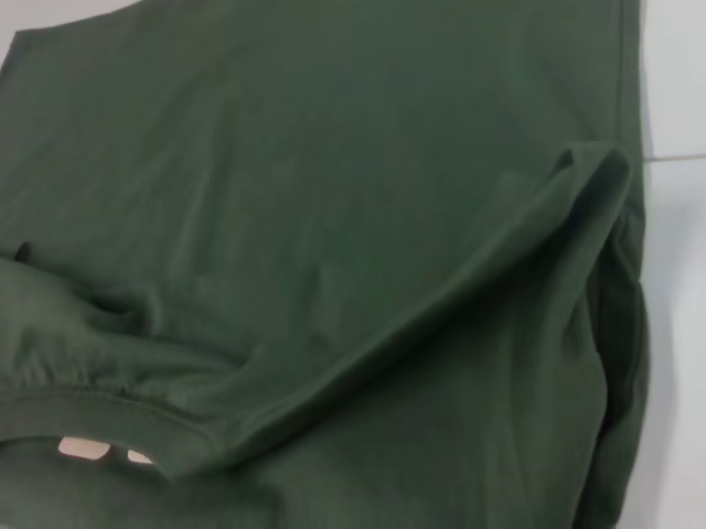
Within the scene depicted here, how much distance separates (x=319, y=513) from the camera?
0.259 m

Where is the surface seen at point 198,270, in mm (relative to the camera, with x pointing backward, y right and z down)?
(-363, -88, 2)

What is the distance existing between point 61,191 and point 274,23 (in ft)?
0.619

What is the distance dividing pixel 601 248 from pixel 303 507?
157 mm

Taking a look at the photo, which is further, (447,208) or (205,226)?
(205,226)

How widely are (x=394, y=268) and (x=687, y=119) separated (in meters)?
0.150

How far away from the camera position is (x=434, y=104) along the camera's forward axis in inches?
14.74

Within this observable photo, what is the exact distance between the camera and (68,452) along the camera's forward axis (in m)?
0.320

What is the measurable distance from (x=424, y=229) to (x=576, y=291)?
9.3 centimetres

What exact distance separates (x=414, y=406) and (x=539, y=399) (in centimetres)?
4.9

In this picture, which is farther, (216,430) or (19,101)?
(19,101)

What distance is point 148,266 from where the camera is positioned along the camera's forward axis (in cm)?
38.0

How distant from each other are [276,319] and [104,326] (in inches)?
4.17

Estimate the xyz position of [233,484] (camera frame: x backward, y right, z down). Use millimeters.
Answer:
(-281, -53, 91)

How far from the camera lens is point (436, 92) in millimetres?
380

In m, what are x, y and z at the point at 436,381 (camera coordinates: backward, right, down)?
(-0.266, 0.030, 0.046)

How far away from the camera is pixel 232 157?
0.412 metres

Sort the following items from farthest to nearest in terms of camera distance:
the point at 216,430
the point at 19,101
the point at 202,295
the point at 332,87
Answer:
the point at 19,101 > the point at 332,87 > the point at 202,295 > the point at 216,430

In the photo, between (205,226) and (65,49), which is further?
(65,49)

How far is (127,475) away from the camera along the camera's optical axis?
303mm

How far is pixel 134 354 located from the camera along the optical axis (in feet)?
1.130

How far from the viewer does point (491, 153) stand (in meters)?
0.337

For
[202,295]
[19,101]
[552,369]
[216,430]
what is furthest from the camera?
[19,101]
